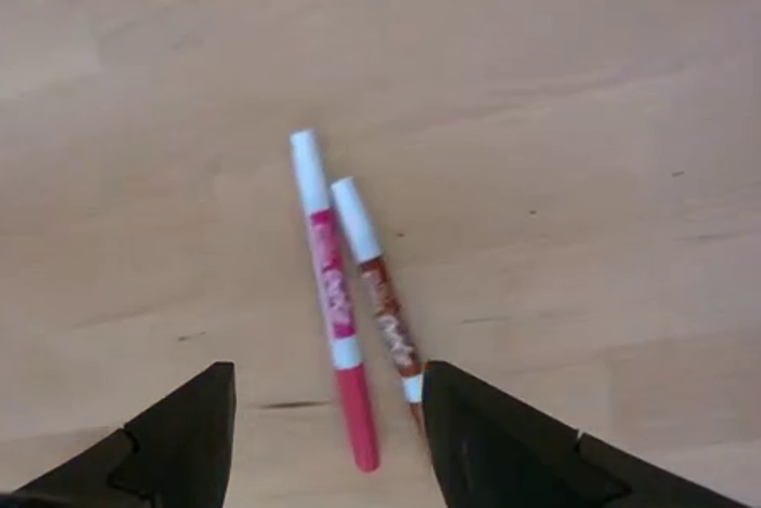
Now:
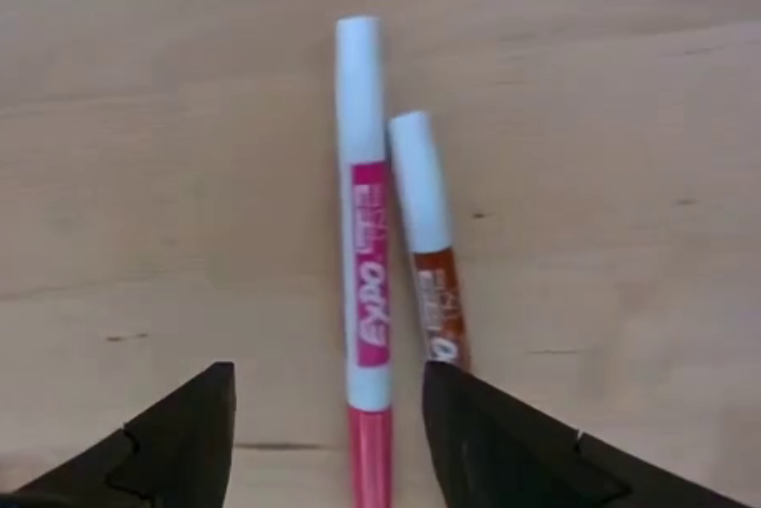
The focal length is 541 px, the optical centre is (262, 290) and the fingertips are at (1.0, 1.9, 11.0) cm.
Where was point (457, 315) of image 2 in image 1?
[391, 299]
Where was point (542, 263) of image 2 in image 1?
[446, 261]
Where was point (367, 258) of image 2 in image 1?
[328, 269]
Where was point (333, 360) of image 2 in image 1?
[318, 337]
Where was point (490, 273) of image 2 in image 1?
[414, 271]
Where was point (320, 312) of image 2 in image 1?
[305, 306]
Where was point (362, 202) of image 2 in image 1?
[320, 235]
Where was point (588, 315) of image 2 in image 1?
[485, 292]
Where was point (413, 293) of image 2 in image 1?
[364, 289]
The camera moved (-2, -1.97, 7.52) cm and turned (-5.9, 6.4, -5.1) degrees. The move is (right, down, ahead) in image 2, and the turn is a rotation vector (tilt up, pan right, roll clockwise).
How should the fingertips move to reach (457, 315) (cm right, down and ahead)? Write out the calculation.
Match in image 1: (391, 299)
Lens distortion: small
Without the rotation = (391, 299) rotated by (5.9, -6.4, 5.1) degrees = (330, 252)
Shift in x = 330 − 457 = -127 px
Pixels from centre = 330 − 262 = 68 px
Depth = (focal length × move right − pixels from centre × move ahead) / shift = (541 × (-2) − 68 × 7.52) / (-127) = (-1082 − 511.36) / (-127) = -1593.36 / (-127) = 12.5 cm
Right of the camera = (x − centre x) × depth / focal length = (457 − 262) × 12.5 / 541 = 4.5 cm
Down from the camera = (y − centre y) × depth / focal length = (315 − 290) × 12.5 / 541 = 0.6 cm
Offset = (right, down, depth) − fingertips = (4.5, 0.6, 12.5) − (1.0, 1.9, 11.0) = (3.5, -1.3, 1.5) cm
Between the fingers? no
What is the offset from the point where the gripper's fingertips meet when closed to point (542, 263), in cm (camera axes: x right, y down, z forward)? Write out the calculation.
Match in image 1: (446, 261)
Lens distortion: small
Without the rotation = (446, 261) rotated by (5.9, -6.4, 5.1) degrees = (386, 220)
Shift in x = 386 − 542 = -156 px
Pixels from centre = 386 − 262 = 124 px
Depth = (focal length × move right − pixels from centre × move ahead) / shift = (541 × (-2) − 124 × 7.52) / (-156) = (-1082 − 932.48) / (-156) = -2014.48 / (-156) = 12.9 cm
Right of the camera = (x − centre x) × depth / focal length = (542 − 262) × 12.9 / 541 = 6.7 cm
Down from the camera = (y − centre y) × depth / focal length = (263 − 290) × 12.9 / 541 = -0.6 cm
Offset = (right, down, depth) − fingertips = (6.7, -0.6, 12.9) − (1.0, 1.9, 11.0) = (5.7, -2.5, 1.9) cm
Between the fingers? no
